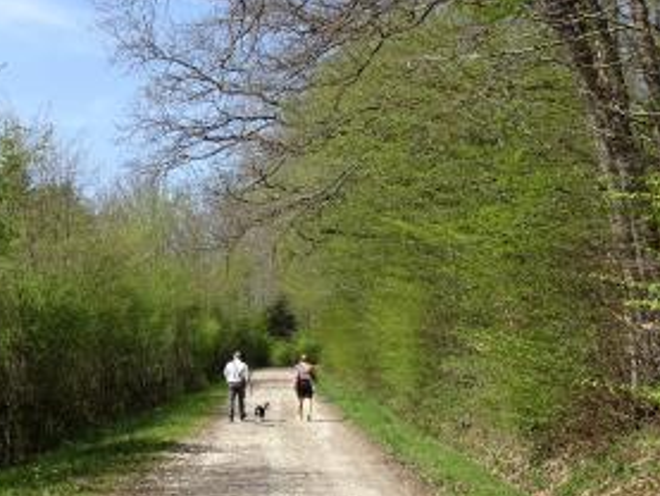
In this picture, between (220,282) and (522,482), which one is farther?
(220,282)

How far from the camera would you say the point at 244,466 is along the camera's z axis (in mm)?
16740

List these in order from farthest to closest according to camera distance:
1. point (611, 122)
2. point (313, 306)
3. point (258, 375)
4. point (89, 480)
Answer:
point (258, 375), point (313, 306), point (89, 480), point (611, 122)

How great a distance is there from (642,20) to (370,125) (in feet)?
16.7

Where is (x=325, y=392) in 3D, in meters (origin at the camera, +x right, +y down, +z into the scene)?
(-0.19, 5.29, 40.26)

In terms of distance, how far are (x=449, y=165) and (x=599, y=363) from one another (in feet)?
10.9

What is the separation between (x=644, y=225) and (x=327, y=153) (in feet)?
18.5

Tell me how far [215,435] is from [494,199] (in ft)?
32.9

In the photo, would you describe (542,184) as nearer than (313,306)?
Yes

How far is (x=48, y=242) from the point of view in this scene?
75.2ft

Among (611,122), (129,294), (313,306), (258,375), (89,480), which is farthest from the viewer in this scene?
(258,375)

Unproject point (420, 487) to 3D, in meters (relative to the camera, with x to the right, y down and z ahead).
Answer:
(1.14, 3.03, 13.89)

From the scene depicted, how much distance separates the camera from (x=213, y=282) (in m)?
46.8

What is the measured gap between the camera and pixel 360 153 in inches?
635

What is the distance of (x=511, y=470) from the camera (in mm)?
15907

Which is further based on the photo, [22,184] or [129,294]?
[129,294]

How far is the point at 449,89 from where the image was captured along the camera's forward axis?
1402 centimetres

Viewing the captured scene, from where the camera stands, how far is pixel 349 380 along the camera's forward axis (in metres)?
38.1

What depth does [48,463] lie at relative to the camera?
18.0 m

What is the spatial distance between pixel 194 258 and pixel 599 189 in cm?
2908

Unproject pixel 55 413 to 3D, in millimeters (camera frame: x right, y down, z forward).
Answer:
(-5692, 3438, 22467)

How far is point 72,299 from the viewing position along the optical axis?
21392mm

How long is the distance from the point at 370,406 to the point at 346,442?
916 centimetres
